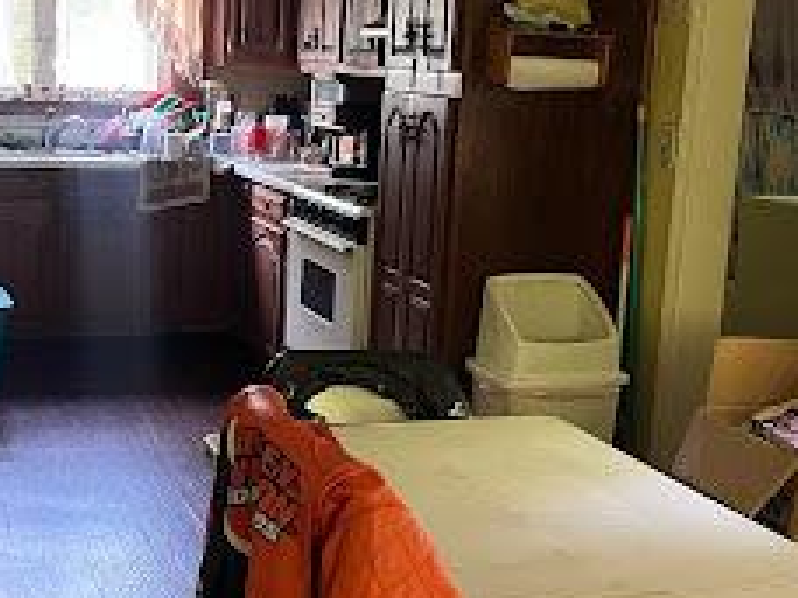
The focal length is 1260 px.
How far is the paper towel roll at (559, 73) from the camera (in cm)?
354.5
